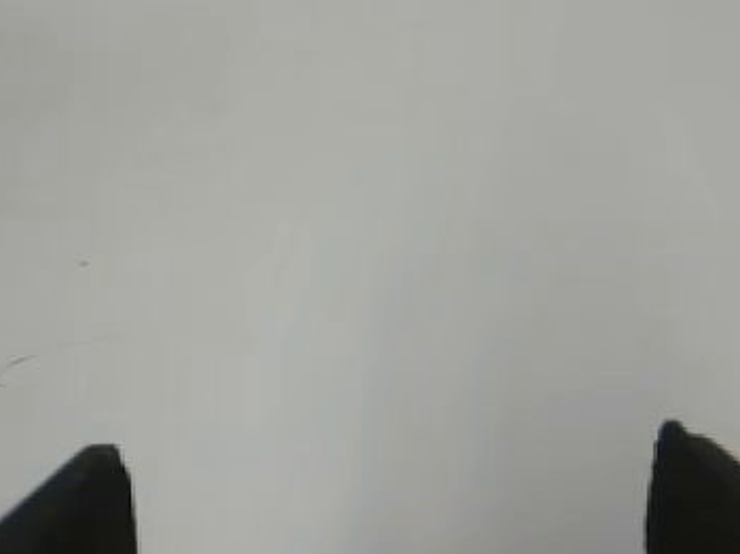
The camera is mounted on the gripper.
Report the depth value at the point at (75,288).
Answer:
Approximately 400 millimeters.
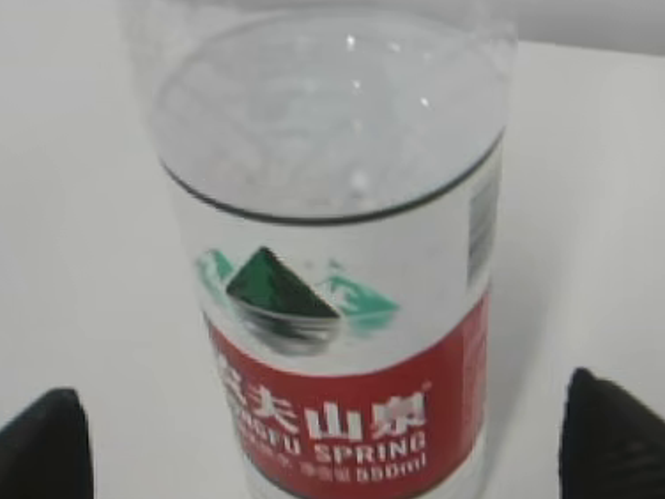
Report the depth value at the label near (340,370).
Answer:
Approximately 164 millimeters.
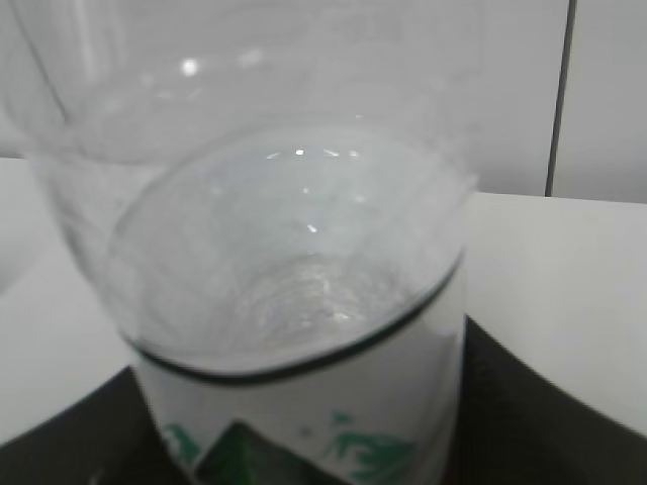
Report the depth value at the point at (613,156).
Answer:
Approximately 314 millimeters.
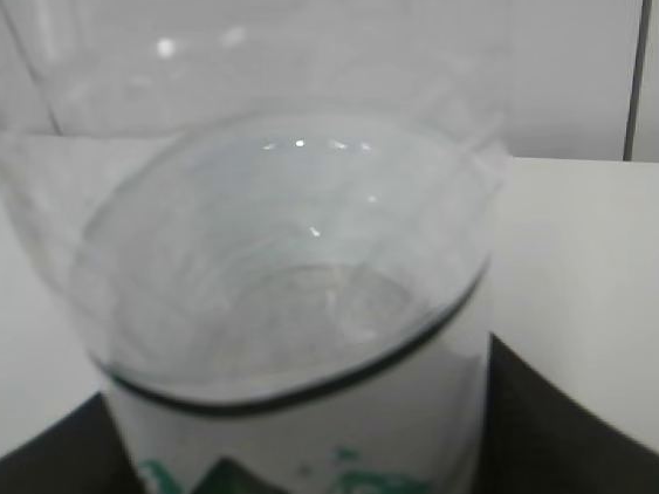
Report the depth value at the point at (556,146).
Answer:
Approximately 325 millimeters.
